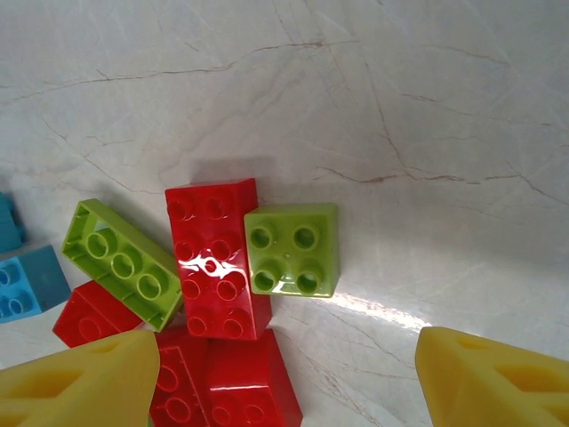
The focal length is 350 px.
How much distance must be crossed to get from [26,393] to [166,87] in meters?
0.120

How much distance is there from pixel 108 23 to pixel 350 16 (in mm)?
104

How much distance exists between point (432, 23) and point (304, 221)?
7.8cm

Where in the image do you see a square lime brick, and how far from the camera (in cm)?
[292, 249], 12.6 cm

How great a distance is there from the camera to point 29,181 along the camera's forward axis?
0.183 m

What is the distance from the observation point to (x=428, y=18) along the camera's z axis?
11.4 cm

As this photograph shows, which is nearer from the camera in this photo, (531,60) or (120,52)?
(531,60)

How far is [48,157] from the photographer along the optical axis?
17.6 centimetres

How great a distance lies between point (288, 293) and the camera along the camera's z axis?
127mm

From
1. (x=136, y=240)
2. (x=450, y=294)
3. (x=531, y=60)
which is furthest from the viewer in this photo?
(x=136, y=240)

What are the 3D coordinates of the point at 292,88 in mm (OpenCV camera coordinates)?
(4, -48, 132)

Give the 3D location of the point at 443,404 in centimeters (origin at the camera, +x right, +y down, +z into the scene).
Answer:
(3.7, 4.3, 7.9)

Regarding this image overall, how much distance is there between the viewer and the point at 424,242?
0.427ft

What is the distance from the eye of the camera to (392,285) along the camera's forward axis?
13.7 cm

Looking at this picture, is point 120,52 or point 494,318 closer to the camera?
point 494,318

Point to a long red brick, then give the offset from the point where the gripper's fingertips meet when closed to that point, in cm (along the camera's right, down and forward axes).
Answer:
(216, 258), offset (-2.6, -1.8, 4.2)

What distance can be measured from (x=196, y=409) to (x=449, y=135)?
0.155m

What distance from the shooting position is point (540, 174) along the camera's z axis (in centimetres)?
11.5

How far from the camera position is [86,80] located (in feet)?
0.522
